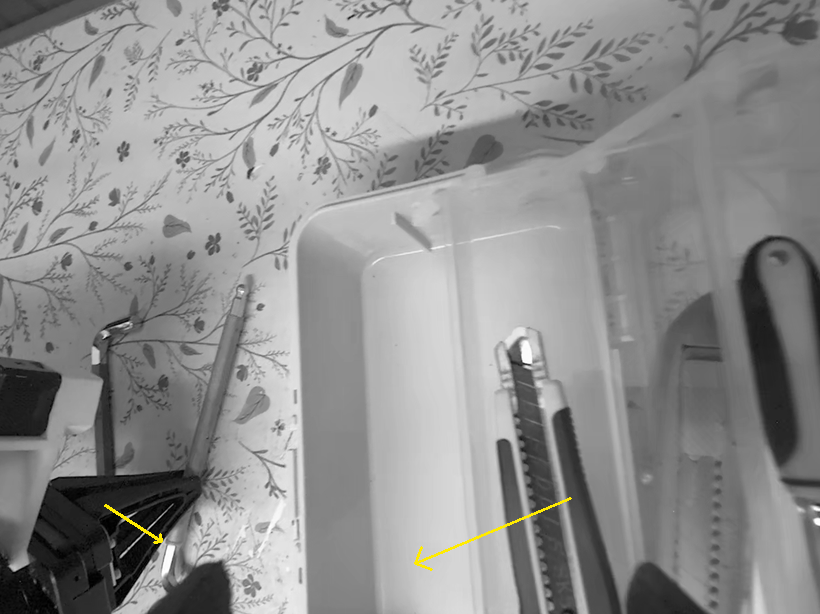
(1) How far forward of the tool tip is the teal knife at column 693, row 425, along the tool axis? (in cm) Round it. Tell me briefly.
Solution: That'd be 6 cm.
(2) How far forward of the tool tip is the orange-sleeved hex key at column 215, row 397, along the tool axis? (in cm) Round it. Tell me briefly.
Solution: Still 22 cm.
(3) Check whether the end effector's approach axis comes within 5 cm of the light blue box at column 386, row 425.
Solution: No
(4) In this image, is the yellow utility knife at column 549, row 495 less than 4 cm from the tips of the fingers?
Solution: No
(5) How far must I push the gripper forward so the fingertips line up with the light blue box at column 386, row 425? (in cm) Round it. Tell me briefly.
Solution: Approximately 17 cm.
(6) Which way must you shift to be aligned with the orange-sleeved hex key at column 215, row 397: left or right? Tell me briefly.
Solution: Left, no doubt.
